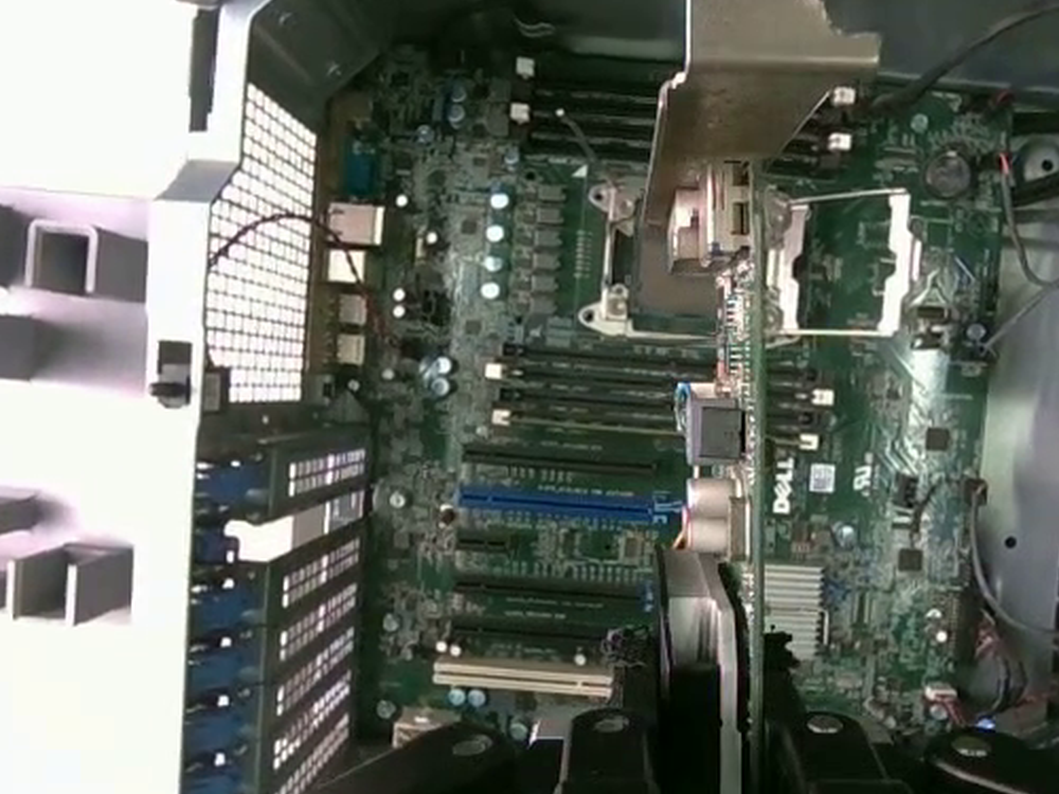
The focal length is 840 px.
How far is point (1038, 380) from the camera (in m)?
0.41
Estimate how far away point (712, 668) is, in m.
0.13
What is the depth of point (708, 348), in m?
0.39
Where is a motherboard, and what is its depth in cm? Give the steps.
Location: (526, 352)
Edges: (352, 388), (980, 416)
Size in the image = sqrt((980 - 352)^2 + (416 - 388)^2) = 629 px
Real size ≈ 29.5 cm
Distance = focal length * real size / size in the image = 840 * 29.5 / 629 = 39.4 cm
